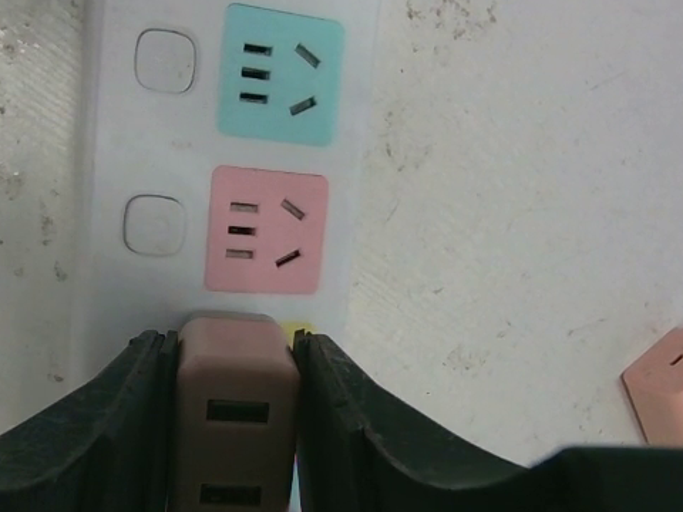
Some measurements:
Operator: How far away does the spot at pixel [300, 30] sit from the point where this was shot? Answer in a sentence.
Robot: It's 0.168 m away.
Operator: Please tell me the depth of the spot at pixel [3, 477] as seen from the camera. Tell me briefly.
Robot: 0.057 m.
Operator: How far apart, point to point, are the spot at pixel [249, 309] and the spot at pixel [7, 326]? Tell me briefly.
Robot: ~0.072 m
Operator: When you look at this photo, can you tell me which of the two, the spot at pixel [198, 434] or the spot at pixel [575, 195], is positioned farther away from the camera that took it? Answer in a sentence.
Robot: That would be the spot at pixel [575, 195].
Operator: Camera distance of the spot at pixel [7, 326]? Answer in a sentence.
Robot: I'd say 0.167 m.
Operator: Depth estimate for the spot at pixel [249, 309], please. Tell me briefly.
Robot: Maybe 0.171 m.
